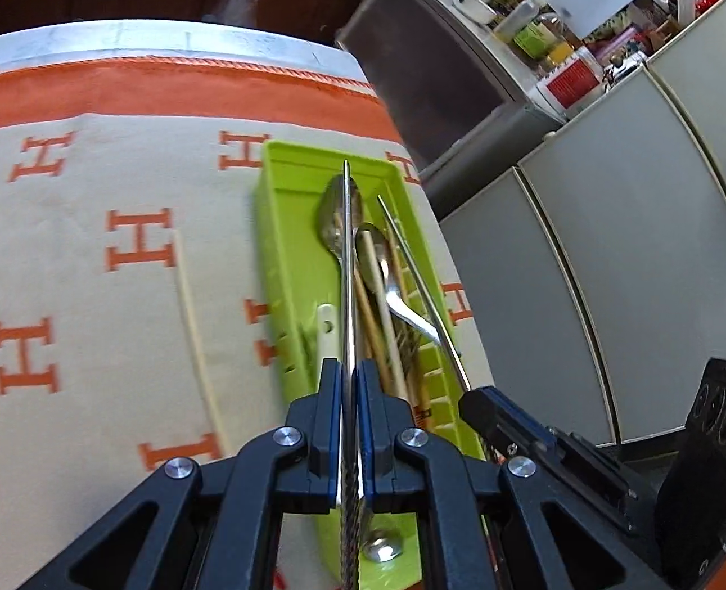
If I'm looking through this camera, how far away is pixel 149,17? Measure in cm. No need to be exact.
Its depth is about 53 centimetres.
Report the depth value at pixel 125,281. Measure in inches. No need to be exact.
It's 7 inches away.
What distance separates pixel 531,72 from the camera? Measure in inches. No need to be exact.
It's about 25 inches away.
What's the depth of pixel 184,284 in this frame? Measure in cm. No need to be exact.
Its depth is about 19 centimetres.
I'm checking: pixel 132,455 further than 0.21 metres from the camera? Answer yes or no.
no
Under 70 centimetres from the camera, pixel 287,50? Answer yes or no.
yes
